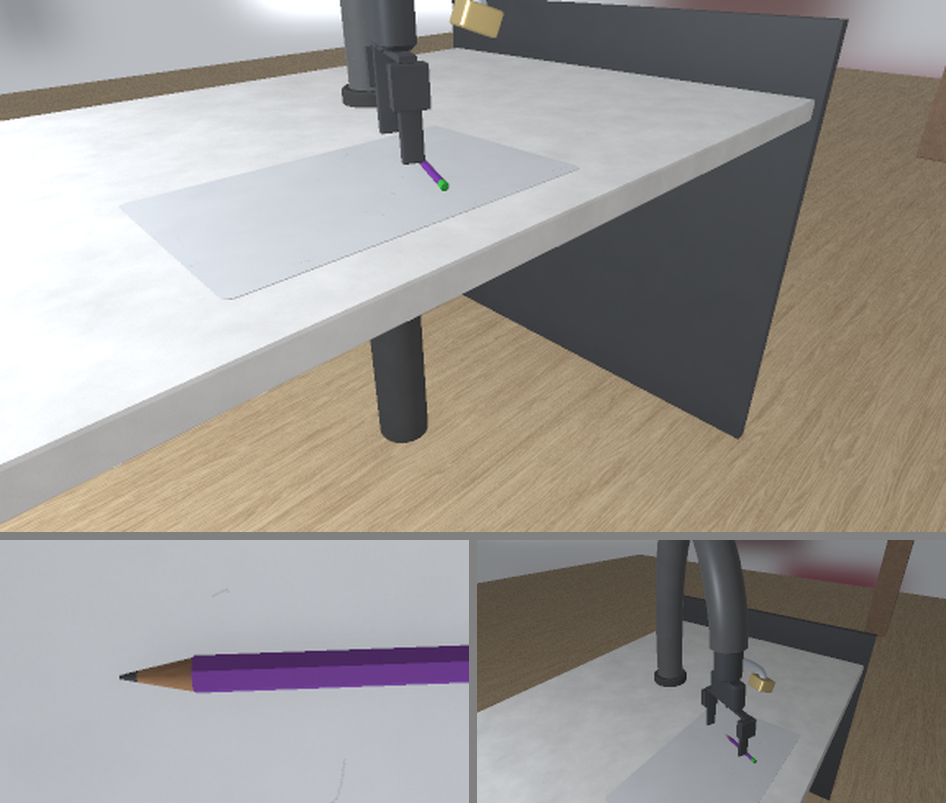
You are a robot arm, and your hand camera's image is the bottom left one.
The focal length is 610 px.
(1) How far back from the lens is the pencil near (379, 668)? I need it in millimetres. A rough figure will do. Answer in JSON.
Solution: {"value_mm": 121}
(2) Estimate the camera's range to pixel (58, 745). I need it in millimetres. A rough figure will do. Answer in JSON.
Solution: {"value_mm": 143}
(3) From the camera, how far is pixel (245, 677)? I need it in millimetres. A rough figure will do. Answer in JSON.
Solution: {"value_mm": 124}
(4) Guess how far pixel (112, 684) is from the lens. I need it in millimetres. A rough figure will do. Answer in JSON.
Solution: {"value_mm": 136}
